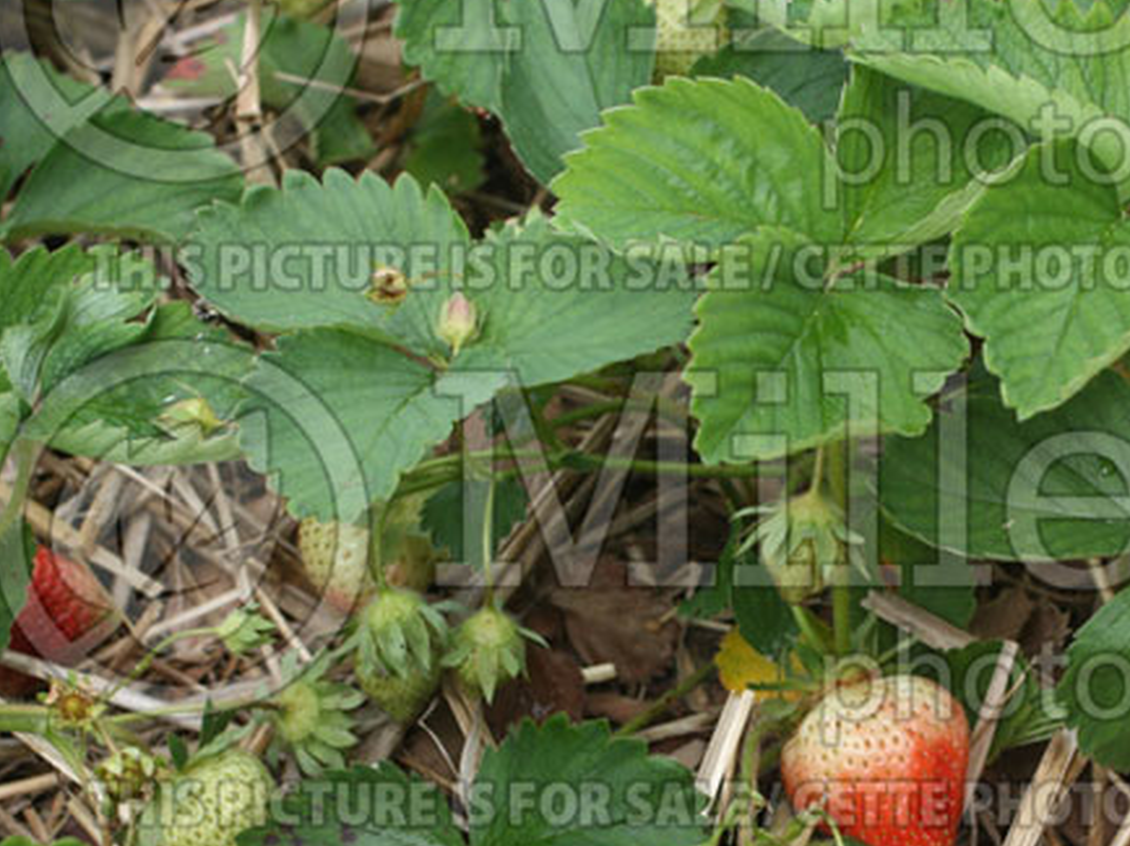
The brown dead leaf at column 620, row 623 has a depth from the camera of 56.6 centimeters.
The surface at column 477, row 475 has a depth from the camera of 53.7 centimeters.
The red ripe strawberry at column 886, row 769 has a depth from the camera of 50.7 centimeters.
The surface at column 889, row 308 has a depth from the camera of 48.1 centimeters.
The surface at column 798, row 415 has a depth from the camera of 46.4 centimeters.
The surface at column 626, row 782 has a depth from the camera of 50.8 centimeters.
